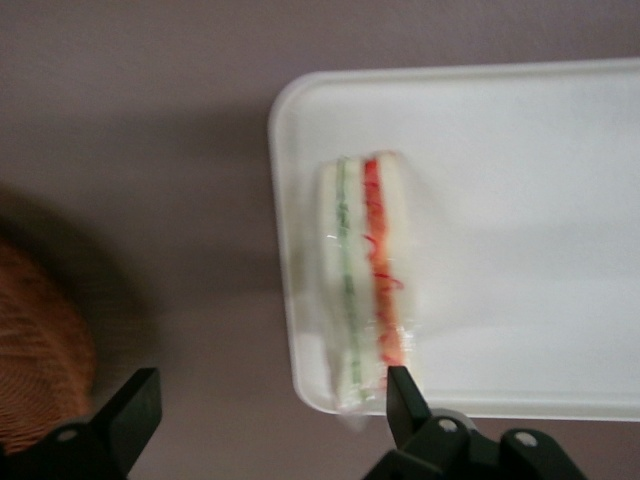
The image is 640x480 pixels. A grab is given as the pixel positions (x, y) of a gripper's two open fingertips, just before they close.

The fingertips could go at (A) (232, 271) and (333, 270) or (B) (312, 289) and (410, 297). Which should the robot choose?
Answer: B

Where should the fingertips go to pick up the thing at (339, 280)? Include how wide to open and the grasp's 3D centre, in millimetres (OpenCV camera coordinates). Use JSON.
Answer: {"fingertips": [[306, 281], [412, 283]], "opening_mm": 69, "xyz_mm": [24, 24, 254]}

